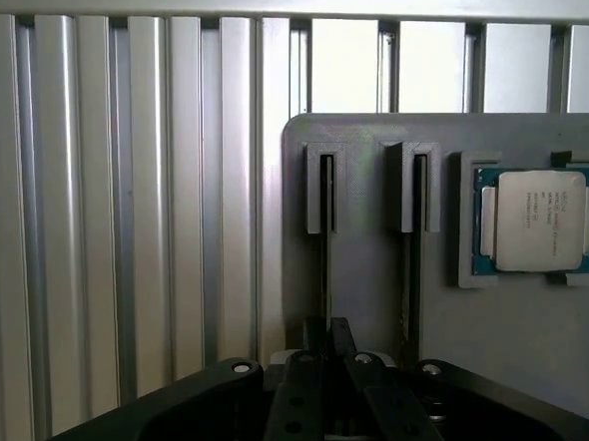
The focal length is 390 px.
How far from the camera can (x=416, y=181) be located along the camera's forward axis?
149mm

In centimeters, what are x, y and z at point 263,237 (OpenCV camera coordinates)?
(-1.4, 0.8, 17.9)

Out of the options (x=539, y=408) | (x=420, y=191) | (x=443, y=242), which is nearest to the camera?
(x=539, y=408)

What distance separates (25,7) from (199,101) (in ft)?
0.273

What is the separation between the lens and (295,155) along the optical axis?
0.173 metres

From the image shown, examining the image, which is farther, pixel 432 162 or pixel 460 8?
pixel 460 8

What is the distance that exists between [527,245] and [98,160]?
7.43 inches

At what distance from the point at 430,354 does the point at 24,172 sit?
20.1 cm

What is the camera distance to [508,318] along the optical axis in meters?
0.178

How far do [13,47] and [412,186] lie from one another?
180 mm

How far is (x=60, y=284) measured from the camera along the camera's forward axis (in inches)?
6.96

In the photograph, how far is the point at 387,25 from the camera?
17.6 centimetres

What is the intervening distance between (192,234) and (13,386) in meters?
0.108

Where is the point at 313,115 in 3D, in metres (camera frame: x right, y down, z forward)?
(0.008, -0.046, 0.171)

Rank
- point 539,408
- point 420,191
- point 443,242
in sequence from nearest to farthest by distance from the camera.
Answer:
point 539,408 → point 420,191 → point 443,242

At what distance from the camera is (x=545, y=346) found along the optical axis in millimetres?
179

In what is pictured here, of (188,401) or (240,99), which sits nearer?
(188,401)

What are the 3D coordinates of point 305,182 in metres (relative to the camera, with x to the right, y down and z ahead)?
(0.005, -0.015, 0.158)

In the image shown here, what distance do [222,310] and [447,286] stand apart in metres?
0.103

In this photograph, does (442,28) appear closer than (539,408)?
No

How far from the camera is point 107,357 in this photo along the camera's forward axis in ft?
0.590

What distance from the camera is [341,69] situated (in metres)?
0.175

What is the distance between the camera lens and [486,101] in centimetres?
17.8
